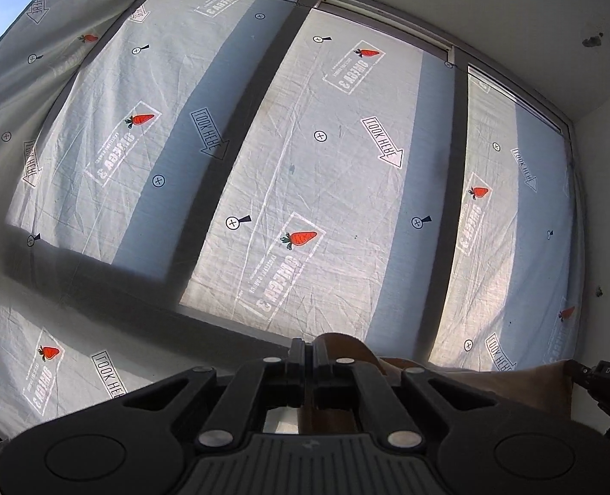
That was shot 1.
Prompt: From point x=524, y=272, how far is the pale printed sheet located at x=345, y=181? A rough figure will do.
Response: About 554 mm.

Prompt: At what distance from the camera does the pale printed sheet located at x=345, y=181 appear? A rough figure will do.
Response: I'd estimate 700 mm.

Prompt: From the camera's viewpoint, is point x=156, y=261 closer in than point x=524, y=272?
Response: Yep

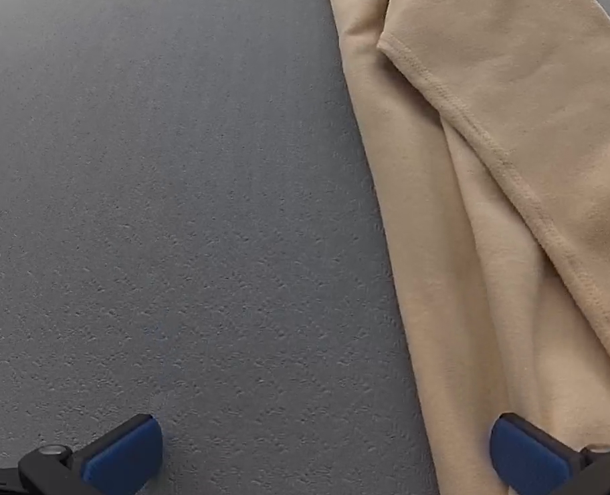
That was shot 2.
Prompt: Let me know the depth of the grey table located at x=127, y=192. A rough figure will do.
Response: About 202 mm from the camera.

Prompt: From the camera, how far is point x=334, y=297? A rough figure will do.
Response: It's about 174 mm away.

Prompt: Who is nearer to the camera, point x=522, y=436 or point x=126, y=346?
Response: Point x=522, y=436.

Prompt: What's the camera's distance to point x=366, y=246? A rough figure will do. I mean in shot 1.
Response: Maybe 680 mm.

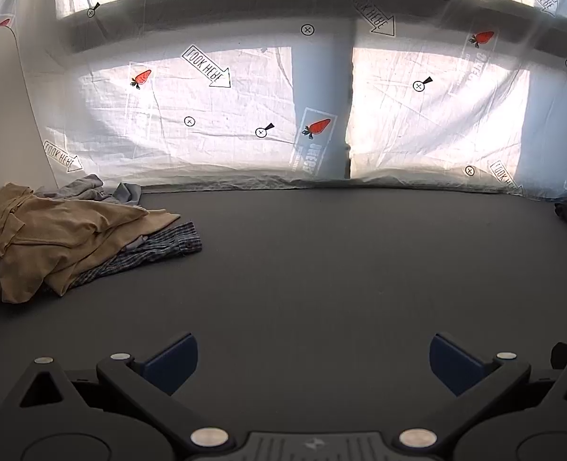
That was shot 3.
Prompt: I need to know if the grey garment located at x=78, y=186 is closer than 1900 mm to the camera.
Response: Yep

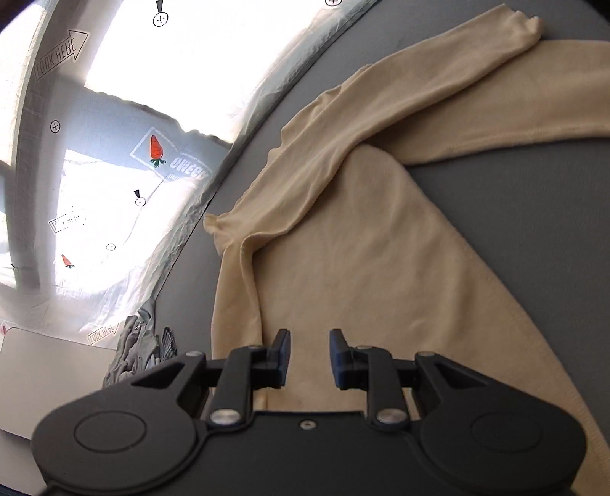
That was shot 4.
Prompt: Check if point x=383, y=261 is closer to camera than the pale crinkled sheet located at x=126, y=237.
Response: Yep

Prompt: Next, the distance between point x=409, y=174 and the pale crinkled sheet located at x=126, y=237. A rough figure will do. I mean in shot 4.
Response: roughly 704 mm

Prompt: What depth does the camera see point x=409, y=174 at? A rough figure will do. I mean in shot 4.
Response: I'd say 203 mm.

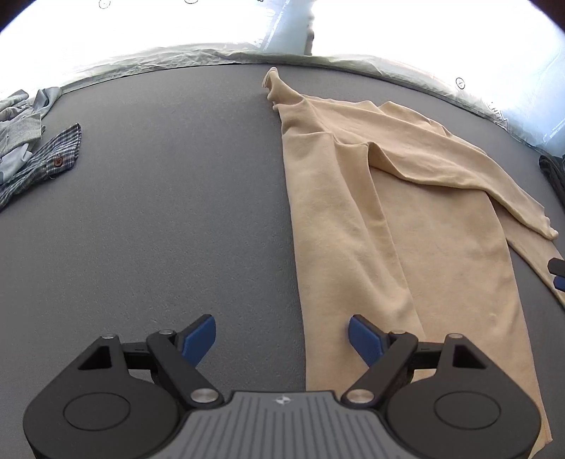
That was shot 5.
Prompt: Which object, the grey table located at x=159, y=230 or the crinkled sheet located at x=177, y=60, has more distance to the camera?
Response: The crinkled sheet is further.

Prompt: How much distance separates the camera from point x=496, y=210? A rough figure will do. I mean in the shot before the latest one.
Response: 144 mm from the camera.

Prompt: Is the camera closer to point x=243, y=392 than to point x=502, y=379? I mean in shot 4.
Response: Yep

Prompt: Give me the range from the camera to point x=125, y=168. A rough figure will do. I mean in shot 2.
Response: The depth is 210 mm.

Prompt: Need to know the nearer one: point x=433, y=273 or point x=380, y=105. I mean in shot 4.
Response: Point x=433, y=273 is in front.

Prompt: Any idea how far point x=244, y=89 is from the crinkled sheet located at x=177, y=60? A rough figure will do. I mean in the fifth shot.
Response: Roughly 204 mm in a straight line.

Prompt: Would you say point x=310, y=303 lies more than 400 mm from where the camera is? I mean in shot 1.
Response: Yep

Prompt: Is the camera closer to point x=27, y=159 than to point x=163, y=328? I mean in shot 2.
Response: Nope

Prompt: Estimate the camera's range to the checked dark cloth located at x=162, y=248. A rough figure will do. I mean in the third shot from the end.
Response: It's 676 mm away.

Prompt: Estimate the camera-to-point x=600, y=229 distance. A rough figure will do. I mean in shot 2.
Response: That's 161 mm.

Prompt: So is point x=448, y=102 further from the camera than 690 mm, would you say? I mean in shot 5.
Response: Nope

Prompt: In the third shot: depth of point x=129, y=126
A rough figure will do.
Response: Point x=129, y=126 sits about 880 mm away.

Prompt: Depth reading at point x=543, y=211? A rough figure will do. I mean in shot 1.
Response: Looks like 787 mm.

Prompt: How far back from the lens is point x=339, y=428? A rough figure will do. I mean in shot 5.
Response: Depth: 49 mm.

